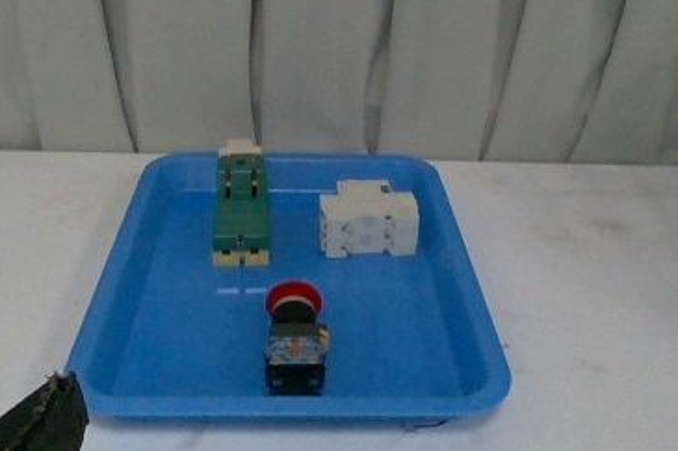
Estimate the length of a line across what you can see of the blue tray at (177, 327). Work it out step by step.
Physical size ≈ 26.3 cm
Opposite edges: (98, 285), (479, 290)
Size in pixels = √((479 - 98)² + (290 - 285)²) = 381 px
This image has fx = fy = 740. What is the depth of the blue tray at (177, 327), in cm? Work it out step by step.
Depth = focal length · physical size / size in pixels = 740 · 26.3 / 381 = 51.1 cm
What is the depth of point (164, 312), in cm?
53.7
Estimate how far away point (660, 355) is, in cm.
50.8
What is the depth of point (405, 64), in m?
0.669
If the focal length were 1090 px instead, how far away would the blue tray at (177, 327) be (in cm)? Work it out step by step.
Depth = focal length · physical size / size in pixels = 1090 · 26.3 / 381 = 75.2 cm
